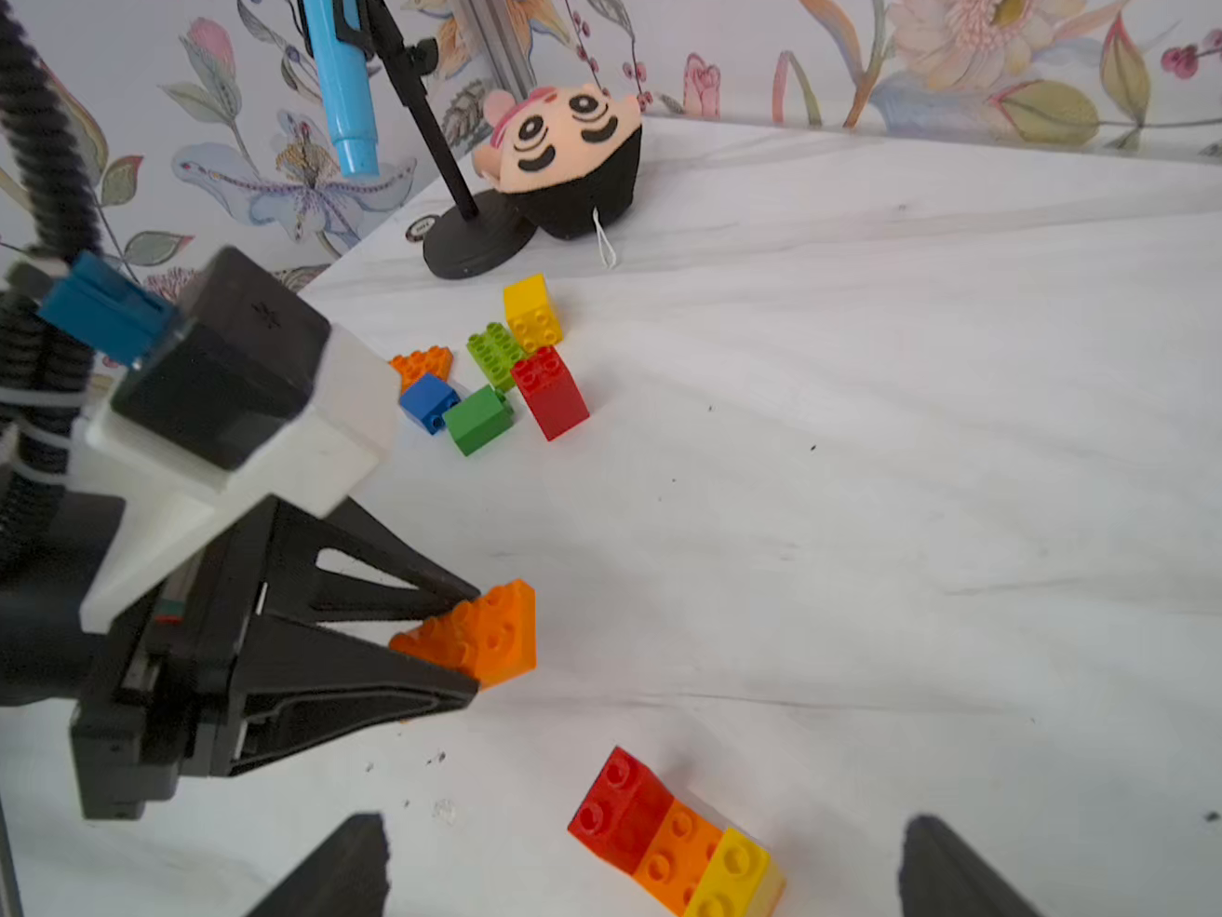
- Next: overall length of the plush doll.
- 13.7 cm
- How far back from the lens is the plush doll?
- 46.6 cm
